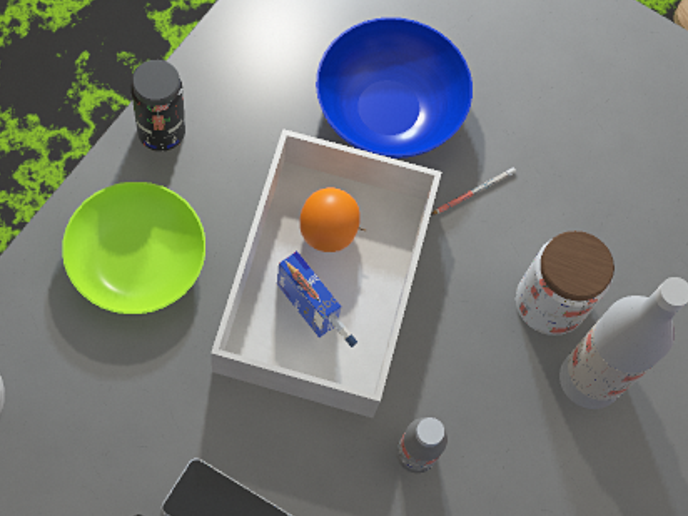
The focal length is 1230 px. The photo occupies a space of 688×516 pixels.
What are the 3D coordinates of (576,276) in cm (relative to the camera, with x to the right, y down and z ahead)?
(26.2, 2.1, 141.5)

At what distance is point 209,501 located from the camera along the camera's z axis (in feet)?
4.60

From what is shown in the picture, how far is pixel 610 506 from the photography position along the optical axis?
57.12 inches

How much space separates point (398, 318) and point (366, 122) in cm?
30.1

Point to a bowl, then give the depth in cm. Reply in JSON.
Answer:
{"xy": [134, 247], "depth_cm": 151.6}

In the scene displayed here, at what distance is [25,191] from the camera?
2.53m

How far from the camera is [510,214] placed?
158.1 cm

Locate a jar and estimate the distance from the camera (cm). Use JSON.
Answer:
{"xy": [565, 283], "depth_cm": 141.0}

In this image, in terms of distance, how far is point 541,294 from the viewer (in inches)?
56.62

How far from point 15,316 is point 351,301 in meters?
0.41

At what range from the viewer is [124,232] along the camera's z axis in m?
1.52

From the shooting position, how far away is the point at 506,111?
163.7cm

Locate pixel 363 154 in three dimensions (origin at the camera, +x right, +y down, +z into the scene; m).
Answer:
(0.023, -0.126, 1.511)

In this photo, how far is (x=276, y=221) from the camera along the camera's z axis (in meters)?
1.55

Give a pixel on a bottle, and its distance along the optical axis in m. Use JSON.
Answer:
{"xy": [623, 346], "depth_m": 1.315}
